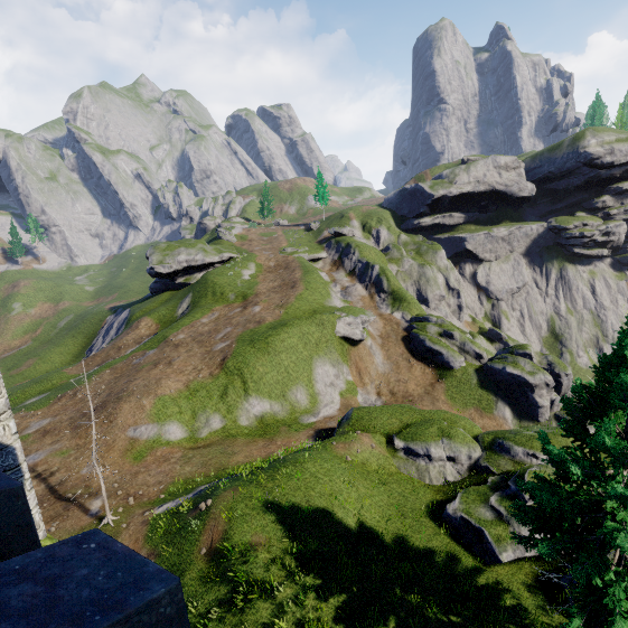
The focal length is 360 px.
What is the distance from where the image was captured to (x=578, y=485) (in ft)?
34.8

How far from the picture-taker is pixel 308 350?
34.3m

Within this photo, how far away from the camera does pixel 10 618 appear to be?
275cm

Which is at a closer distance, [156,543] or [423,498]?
[156,543]

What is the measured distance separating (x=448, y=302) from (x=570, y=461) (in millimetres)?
49952

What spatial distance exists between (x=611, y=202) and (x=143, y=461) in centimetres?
8050

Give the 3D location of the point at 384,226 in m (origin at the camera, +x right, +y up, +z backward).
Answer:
(13.50, 16.72, -66.98)

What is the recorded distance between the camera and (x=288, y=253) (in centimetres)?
5733

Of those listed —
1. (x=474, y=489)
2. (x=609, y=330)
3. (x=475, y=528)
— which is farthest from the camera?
(x=609, y=330)

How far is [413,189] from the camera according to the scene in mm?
68340

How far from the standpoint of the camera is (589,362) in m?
58.8

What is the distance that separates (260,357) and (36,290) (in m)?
71.6

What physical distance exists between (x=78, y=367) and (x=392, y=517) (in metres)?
39.5

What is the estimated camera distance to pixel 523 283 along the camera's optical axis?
6327 cm

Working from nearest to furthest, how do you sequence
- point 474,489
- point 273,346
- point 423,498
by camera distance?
point 474,489, point 423,498, point 273,346

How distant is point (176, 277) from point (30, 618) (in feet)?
190

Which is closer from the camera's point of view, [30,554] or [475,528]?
[30,554]

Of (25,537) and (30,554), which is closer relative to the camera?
(30,554)

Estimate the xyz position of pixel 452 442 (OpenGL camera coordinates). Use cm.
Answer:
(868, -796, -2247)

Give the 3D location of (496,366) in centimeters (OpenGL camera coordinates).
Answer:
(1748, -496, -3398)

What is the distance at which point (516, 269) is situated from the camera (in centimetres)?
6397

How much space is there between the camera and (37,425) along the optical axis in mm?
29520

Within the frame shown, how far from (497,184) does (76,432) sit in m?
70.2
